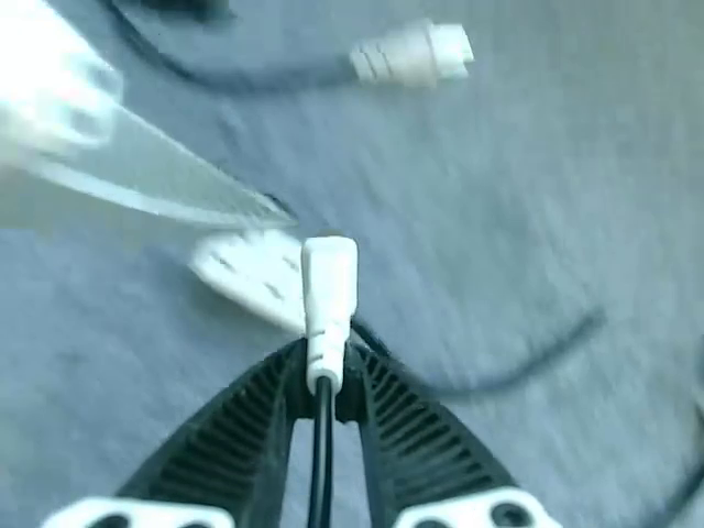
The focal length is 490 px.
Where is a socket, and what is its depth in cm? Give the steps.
Location: (243, 273)
Opposite edges: (241, 305), (280, 231)
Size in pixels = sqrt((280 - 241)**2 + (305 - 231)**2) = 84 px
Physical size ~ 3.1 cm
Depth = focal length * physical size / size in pixels = 490 * 3.1 / 84 = 18.1 cm
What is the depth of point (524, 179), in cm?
22.1
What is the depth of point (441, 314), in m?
0.199
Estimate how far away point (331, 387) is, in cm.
11.7
